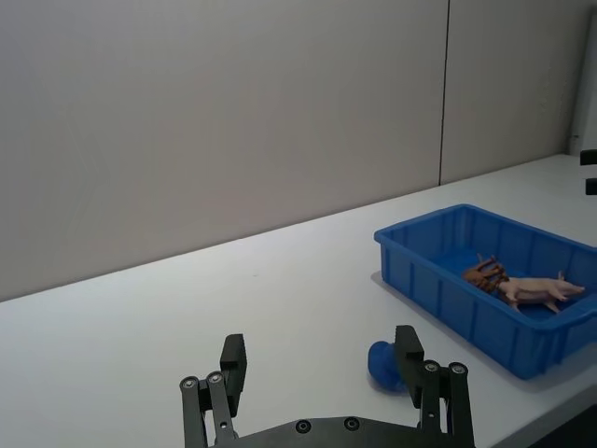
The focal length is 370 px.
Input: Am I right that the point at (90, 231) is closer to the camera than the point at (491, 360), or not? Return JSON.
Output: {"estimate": false}
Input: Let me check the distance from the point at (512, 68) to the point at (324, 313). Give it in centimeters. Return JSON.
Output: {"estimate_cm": 74.7}
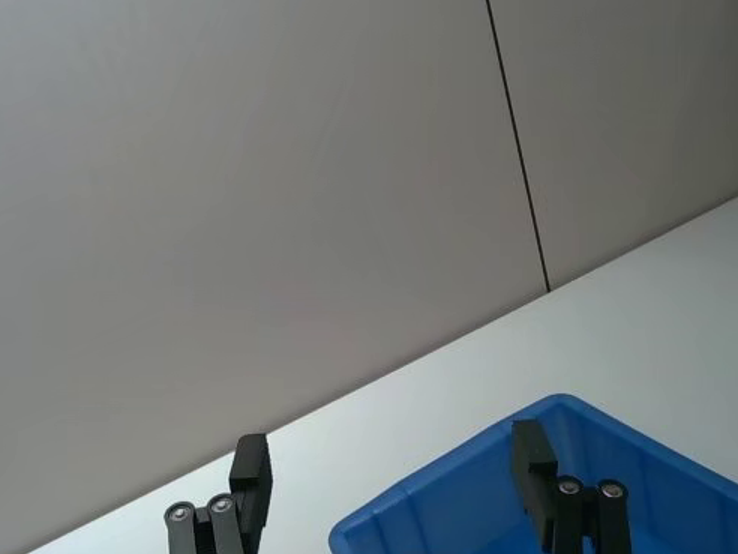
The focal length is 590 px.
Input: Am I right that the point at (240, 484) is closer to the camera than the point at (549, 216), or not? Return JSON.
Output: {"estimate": true}
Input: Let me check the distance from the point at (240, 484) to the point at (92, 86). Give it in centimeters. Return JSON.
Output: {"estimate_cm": 39.8}
